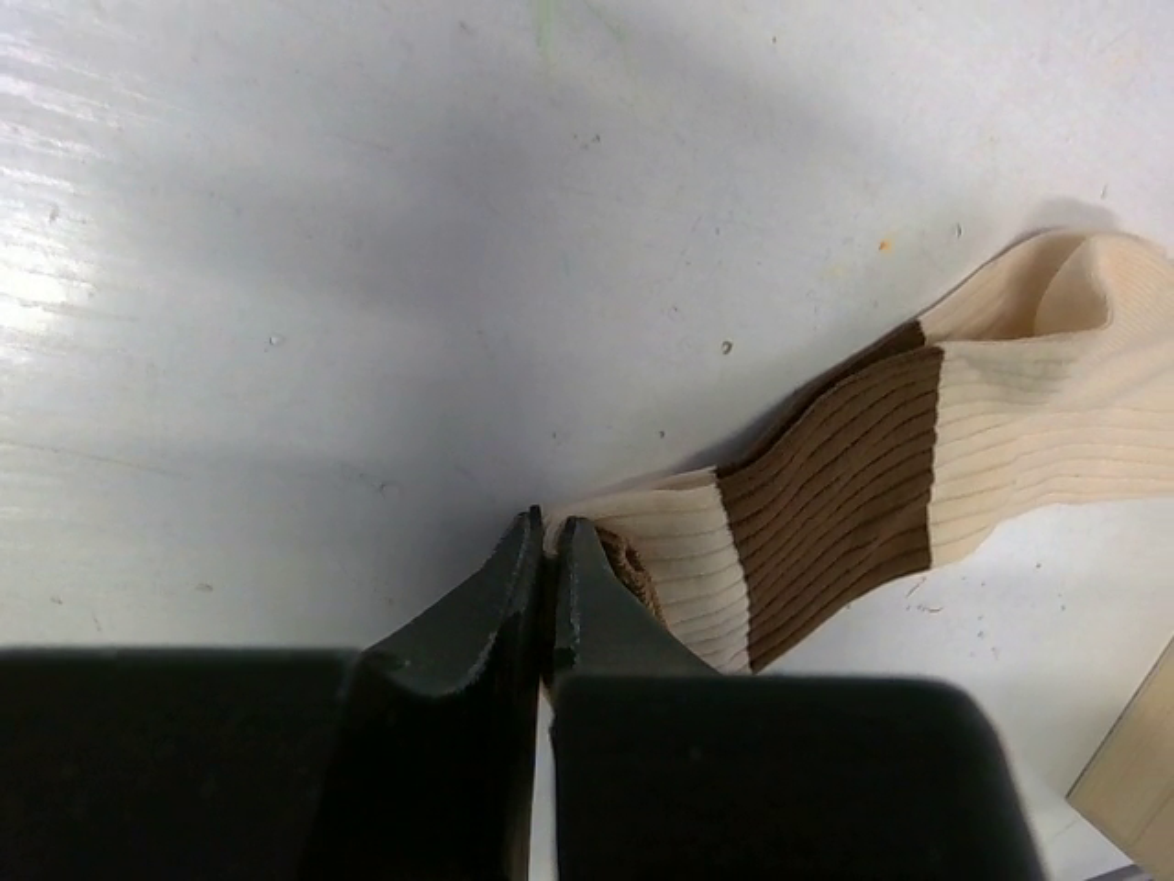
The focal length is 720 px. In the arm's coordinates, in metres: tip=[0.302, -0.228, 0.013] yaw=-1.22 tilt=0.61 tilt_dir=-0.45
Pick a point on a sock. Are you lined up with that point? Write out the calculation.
Sock: pixel (1020, 399)
Going straight down, the gripper lands at: (546, 518)
Gap right in the picture ≈ 0.128 m
Gap up in the picture ≈ 0.011 m
Picture right, in the arm's axes = (cos(yaw), sin(yaw)) = (cos(-1.22), sin(-1.22)) = (0.344, -0.939)
Picture up, in the arm's axes = (-sin(yaw), cos(yaw)) = (0.939, 0.344)
Move = gap right · picture right + gap up · picture up = 0.128 · (0.344, -0.939) + 0.011 · (0.939, 0.344) = (0.054, -0.116) m
Goal = tip + move = (0.302, -0.228) + (0.054, -0.116) = (0.356, -0.344) m
Distance to move = √(0.054² + (-0.116)²) = 0.128 m
Lined up (within 0.02 m)? 0.128 ≥ 0.02, so no
